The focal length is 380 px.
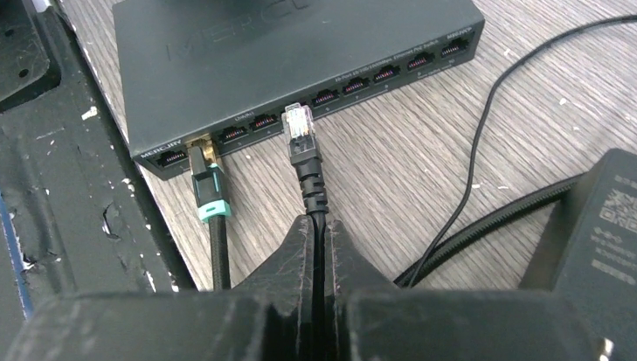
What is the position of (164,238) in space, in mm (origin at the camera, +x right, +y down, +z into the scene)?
(-68, 26, 168)

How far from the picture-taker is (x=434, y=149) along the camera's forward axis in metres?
0.161

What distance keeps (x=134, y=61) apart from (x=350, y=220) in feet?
0.412

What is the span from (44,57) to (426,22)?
21.0 centimetres

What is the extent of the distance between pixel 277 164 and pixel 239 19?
70 mm

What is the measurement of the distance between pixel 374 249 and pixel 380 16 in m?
0.099

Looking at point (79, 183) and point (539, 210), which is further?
point (79, 183)

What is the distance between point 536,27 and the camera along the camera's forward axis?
0.177 metres

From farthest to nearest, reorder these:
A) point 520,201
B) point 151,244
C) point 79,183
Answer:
point 79,183, point 151,244, point 520,201

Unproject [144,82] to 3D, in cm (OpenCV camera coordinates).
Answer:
(-7.8, -4.4, 17.2)

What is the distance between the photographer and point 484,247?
0.140m

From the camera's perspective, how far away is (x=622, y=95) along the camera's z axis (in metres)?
0.155

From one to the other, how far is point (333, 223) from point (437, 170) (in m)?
0.053

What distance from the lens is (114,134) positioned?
0.655ft

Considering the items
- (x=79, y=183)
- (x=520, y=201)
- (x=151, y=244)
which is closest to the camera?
(x=520, y=201)

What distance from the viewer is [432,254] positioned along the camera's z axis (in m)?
0.142

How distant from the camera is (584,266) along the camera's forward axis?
0.093 m

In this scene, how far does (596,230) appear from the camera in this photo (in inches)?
3.79

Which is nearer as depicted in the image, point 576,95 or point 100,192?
point 576,95

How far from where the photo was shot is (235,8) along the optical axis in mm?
180

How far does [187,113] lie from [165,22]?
5.8cm

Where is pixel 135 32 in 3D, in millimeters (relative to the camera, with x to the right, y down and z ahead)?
(-90, -72, 187)

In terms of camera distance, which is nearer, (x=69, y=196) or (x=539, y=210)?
(x=539, y=210)
